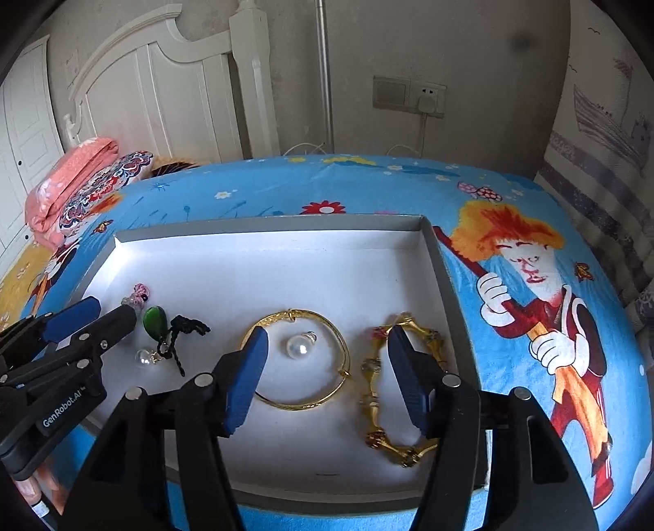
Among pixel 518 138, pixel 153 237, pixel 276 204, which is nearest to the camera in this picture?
pixel 153 237

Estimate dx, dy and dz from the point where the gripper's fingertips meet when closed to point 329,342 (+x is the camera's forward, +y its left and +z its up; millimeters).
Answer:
(11, 1, -5)

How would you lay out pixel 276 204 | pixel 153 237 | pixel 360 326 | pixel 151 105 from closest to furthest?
1. pixel 360 326
2. pixel 153 237
3. pixel 276 204
4. pixel 151 105

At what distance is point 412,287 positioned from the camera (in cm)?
16.2

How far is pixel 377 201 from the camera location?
0.246 m

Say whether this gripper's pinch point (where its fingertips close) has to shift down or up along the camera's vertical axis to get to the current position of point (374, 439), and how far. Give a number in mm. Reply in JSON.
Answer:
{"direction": "down", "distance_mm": 43}

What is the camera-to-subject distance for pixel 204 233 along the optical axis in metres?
0.188

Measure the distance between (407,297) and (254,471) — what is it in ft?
0.453

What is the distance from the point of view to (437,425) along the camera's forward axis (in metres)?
0.061

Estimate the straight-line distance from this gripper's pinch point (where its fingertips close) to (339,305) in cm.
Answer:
3.2

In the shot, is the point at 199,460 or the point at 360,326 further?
the point at 360,326

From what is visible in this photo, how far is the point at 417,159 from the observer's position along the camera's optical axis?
12.67 inches

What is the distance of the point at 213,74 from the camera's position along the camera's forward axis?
491 mm

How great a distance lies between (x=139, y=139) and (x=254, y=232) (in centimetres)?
101.4

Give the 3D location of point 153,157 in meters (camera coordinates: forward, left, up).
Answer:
(0.598, 0.559, 0.358)

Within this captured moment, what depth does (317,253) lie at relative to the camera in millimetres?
185

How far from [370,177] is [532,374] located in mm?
256

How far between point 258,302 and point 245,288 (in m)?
0.016

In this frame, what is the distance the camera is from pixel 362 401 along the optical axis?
11.4cm

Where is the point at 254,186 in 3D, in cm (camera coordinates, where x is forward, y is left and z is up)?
(28.1, 8.9, 10.0)

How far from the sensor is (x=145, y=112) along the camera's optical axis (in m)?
0.611

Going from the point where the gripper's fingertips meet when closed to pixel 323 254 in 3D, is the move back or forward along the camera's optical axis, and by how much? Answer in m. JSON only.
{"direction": "forward", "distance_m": 0.055}

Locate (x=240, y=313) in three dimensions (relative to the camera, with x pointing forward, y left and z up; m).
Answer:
(0.155, 0.057, -0.029)

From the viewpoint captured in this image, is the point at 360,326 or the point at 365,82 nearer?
the point at 360,326

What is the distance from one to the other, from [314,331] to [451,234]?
0.151m

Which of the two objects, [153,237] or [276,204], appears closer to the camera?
[153,237]

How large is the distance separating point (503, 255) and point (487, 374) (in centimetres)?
11.6
